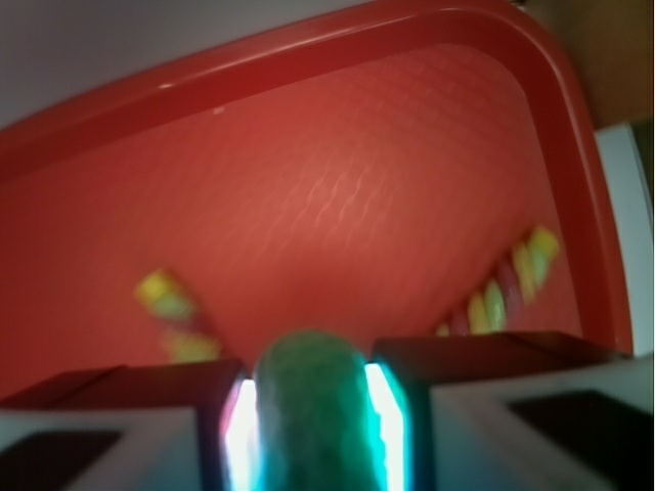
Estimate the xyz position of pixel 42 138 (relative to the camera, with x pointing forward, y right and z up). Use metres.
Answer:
(0.143, -0.122, 0.051)

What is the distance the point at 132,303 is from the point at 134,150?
0.231 feet

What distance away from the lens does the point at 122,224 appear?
0.500ft

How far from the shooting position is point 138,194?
0.15 metres

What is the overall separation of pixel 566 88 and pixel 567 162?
32mm

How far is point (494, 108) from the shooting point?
0.478 ft

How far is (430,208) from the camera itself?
0.495 feet

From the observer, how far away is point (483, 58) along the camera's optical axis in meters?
0.14

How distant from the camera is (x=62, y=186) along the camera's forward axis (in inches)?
5.91

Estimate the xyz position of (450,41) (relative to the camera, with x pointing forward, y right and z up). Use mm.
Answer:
(143, 62, 92)

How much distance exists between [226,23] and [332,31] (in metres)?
0.04

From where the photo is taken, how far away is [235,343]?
0.15m

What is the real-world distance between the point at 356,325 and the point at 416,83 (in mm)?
112

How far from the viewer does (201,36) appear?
13.9 cm

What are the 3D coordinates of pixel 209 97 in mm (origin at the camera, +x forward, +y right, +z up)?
(145, -44, 67)

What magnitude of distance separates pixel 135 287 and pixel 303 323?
0.263 feet

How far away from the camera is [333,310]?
155 mm
